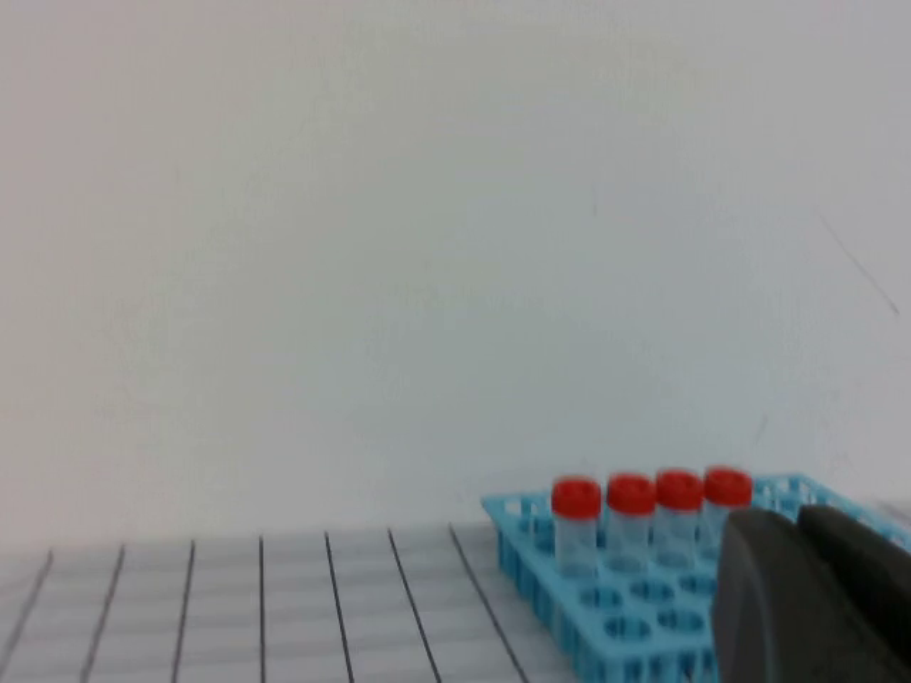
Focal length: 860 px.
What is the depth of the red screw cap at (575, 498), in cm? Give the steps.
Physical span ~ 2.9 cm
Opposite edges: (551, 498), (601, 498)
Apparent span = 601 - 551 = 50 px
Depth = focal length * physical span / apparent span = 860 * 2.9 / 50 = 49.9 cm
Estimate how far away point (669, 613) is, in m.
0.469
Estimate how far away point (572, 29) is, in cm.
60.7
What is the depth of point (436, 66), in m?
0.591
